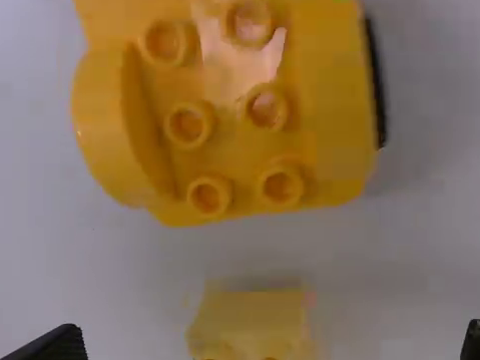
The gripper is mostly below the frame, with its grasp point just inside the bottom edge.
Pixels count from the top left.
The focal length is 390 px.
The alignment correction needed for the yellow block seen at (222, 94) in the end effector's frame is 1 centimetre to the left and 6 centimetres up.
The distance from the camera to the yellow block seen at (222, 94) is 7 centimetres.
